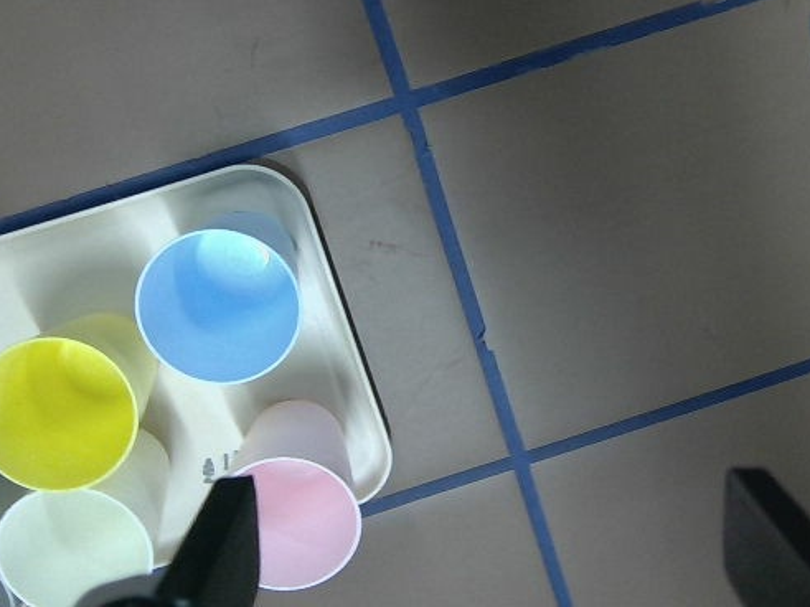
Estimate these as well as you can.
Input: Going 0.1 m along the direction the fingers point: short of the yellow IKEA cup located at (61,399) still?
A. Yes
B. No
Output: A. Yes
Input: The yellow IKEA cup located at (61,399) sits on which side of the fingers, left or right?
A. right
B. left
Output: B. left
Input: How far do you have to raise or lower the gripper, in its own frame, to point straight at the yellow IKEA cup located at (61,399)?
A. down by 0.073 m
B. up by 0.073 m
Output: A. down by 0.073 m
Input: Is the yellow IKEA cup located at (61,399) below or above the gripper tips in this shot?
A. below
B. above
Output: B. above
